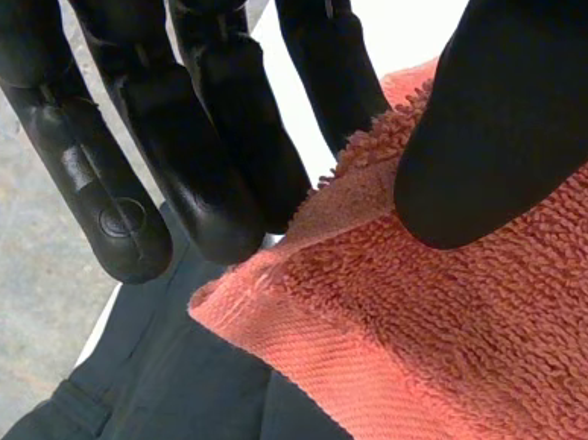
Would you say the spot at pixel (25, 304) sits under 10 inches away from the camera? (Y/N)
N.
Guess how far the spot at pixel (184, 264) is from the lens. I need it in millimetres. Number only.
317
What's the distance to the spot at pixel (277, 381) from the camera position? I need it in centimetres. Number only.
21.7
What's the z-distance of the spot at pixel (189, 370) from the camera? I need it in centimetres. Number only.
24.5
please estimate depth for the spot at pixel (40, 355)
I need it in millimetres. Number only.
602
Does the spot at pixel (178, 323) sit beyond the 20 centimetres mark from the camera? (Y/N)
Y.
